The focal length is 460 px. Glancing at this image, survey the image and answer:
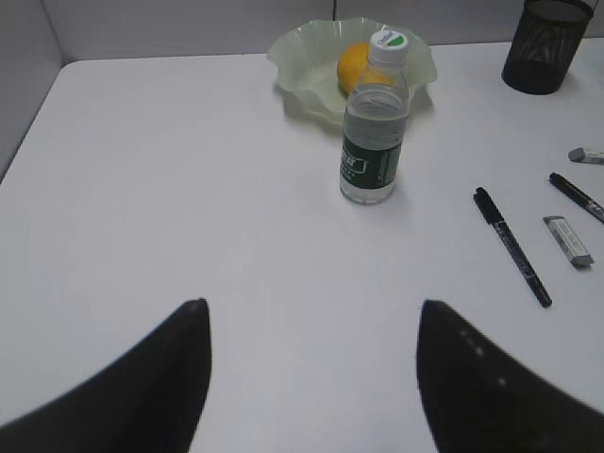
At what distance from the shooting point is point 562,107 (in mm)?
602

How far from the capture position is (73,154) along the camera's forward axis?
21.18 inches

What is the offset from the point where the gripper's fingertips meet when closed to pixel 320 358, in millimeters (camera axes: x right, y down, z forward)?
(12, 82, 248)

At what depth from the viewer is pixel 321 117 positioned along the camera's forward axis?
587 mm

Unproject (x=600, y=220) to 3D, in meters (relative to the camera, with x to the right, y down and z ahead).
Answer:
(0.298, 0.010, 0.468)

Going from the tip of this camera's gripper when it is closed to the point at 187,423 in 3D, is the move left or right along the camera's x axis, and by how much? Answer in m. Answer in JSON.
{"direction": "left", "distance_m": 0.028}

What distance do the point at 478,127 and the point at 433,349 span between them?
52.0 centimetres

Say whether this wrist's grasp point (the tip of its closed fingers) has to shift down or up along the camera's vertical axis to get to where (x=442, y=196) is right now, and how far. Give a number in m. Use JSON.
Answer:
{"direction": "up", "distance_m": 0.049}

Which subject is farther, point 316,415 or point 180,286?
point 180,286

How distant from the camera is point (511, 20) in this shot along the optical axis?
708 mm

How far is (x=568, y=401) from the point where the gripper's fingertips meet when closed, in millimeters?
60

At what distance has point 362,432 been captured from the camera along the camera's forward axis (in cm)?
33.0

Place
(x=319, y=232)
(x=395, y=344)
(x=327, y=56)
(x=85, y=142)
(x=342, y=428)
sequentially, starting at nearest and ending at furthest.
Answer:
(x=342, y=428) < (x=395, y=344) < (x=319, y=232) < (x=85, y=142) < (x=327, y=56)

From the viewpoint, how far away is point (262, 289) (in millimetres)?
411

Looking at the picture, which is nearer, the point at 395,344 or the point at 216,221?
the point at 395,344

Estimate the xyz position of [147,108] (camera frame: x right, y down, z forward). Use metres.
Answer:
(-0.199, -0.132, 0.603)

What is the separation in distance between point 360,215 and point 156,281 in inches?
8.10

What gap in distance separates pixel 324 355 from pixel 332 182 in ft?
0.655

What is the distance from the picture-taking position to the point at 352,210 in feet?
1.564

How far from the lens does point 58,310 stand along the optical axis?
397mm

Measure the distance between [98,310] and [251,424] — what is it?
0.544ft

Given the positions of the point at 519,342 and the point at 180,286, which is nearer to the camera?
the point at 519,342

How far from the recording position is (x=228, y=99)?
61.7 centimetres

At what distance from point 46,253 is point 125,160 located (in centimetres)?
13.8

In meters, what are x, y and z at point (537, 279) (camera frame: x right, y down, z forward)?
(0.207, 0.061, 0.412)

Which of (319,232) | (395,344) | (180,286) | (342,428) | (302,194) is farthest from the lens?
(302,194)

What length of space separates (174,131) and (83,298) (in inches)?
9.46
